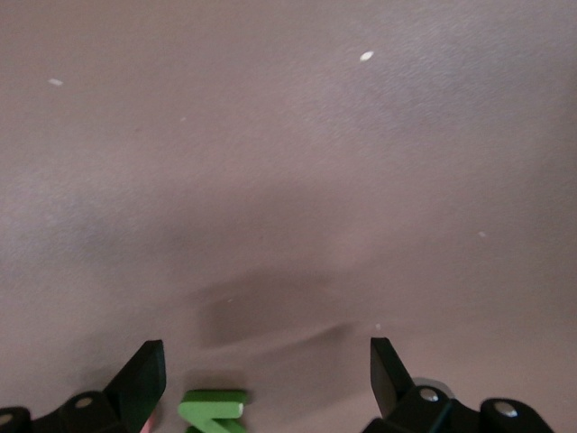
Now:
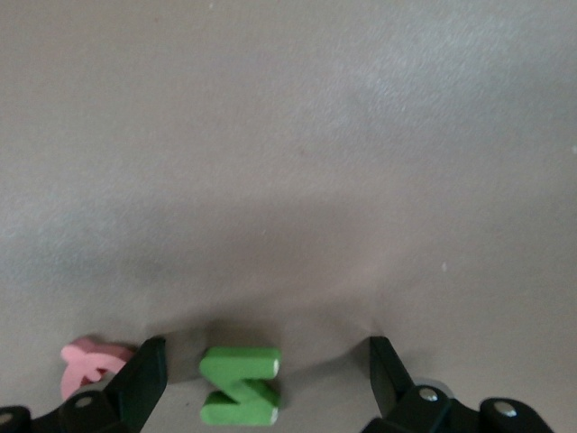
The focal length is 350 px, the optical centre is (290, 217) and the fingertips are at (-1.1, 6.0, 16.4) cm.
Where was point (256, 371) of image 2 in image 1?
[225, 412]
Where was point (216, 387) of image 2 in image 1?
[192, 424]
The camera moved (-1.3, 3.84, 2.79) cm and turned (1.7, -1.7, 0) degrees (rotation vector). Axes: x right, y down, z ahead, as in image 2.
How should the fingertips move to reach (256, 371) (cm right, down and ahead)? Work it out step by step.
Same point in image 1: (225, 412)
Lens distortion: small
Corrected for the turn = (225, 412) rotated by (-1.7, 1.7, 0) degrees = (235, 425)
Disparity in y = 425 − 371 = 54 px
Pixels from centre = 425 − 217 = 208 px
Depth = (focal length × move down − pixels from centre × move ahead) / disparity = (350 × 3.84 − 208 × 2.79) / 54 = (1344 − 580.32) / 54 = 763.68 / 54 = 14.1 cm
Right of the camera = (x − centre x) × depth / focal length = (256 − 290) × 14.1 / 350 = -1.4 cm
Down from the camera = (y − centre y) × depth / focal length = (371 − 217) × 14.1 / 350 = 6.2 cm
Offset = (right, down, depth) − fingertips = (-1.4, 6.2, 14.1) − (-1.1, 6.0, 16.4) = (-0.3, 0.2, -2.3) cm
Would the fingertips close on that exact spot? yes
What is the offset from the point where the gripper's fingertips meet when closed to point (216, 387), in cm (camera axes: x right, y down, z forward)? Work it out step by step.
Same point in image 1: (192, 424)
Lens distortion: small
Corrected for the turn = (192, 424) rotated by (-1.7, 1.7, 0) degrees = (201, 437)
Disparity in y = 437 − 387 = 50 px
Pixels from centre = 437 − 217 = 220 px
Depth = (focal length × move down − pixels from centre × move ahead) / disparity = (350 × 3.84 − 220 × 2.79) / 50 = (1344 − 613.8) / 50 = 730.2 / 50 = 14.6 cm
Right of the camera = (x − centre x) × depth / focal length = (216 − 290) × 14.6 / 350 = -3.1 cm
Down from the camera = (y − centre y) × depth / focal length = (387 − 217) × 14.6 / 350 = 7.1 cm
Offset = (right, down, depth) − fingertips = (-3.1, 7.1, 14.6) − (-1.1, 6.0, 16.4) = (-2.0, 1.1, -1.8) cm
Would the fingertips close on that exact spot? maybe
